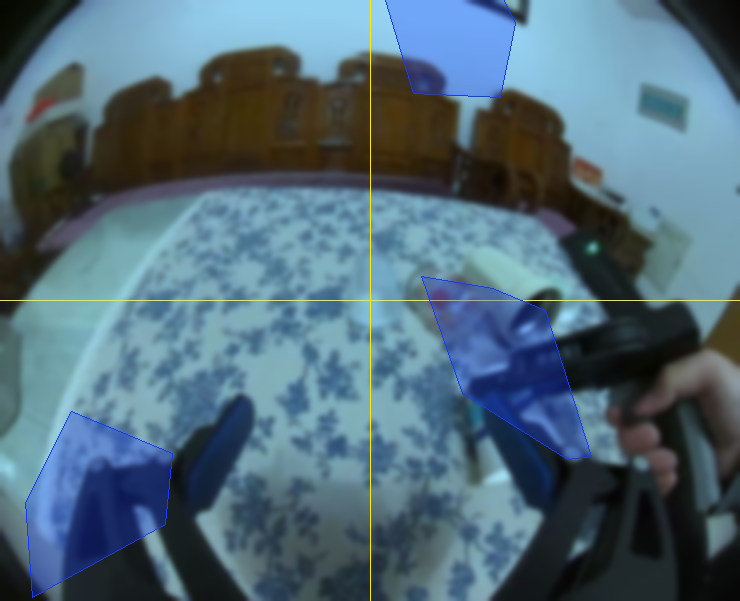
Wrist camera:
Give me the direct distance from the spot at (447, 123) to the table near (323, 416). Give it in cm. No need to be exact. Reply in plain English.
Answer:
roughly 144 centimeters
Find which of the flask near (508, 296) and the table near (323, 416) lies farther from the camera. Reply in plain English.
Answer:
I'd go with the flask.
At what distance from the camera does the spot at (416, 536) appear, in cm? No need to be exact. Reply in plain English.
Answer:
I'd estimate 16 centimeters.
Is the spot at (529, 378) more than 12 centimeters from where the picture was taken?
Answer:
Yes
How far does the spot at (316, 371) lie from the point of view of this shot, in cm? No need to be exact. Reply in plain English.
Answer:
It's about 27 centimeters away.
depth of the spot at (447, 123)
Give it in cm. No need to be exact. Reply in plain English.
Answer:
114 centimeters or so.
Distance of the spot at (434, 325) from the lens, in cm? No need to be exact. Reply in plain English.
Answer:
It's about 34 centimeters away.
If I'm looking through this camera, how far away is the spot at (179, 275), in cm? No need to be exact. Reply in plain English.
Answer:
That's 35 centimeters.
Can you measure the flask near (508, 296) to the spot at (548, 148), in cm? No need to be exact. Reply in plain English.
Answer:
159 centimeters or so.
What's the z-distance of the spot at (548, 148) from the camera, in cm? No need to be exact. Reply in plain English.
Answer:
That's 121 centimeters.
